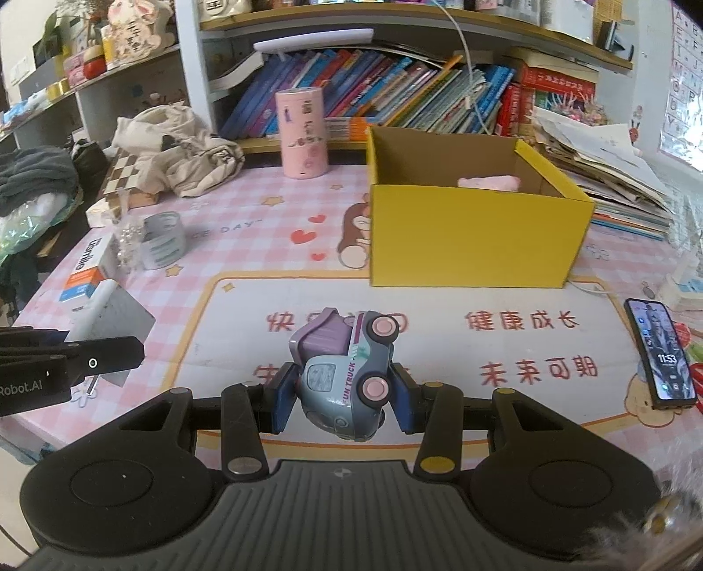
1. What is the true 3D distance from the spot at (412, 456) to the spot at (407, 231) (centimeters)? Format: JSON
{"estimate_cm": 19.7}
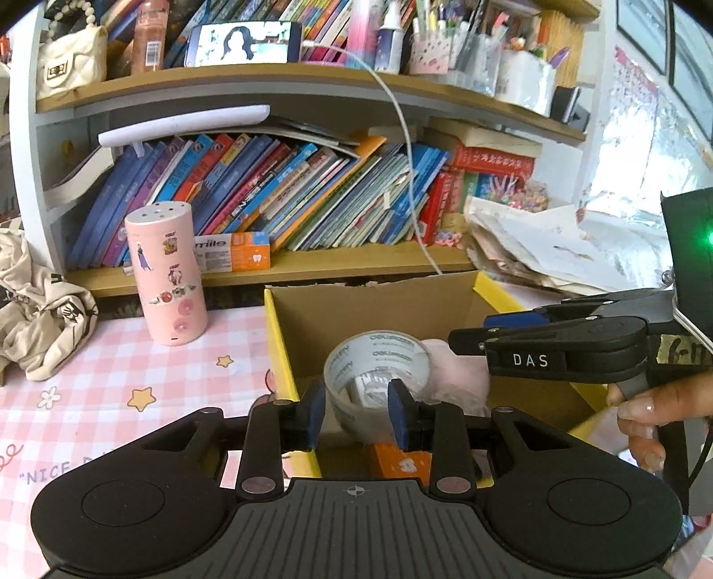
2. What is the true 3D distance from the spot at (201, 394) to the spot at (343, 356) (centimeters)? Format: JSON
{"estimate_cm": 17.3}
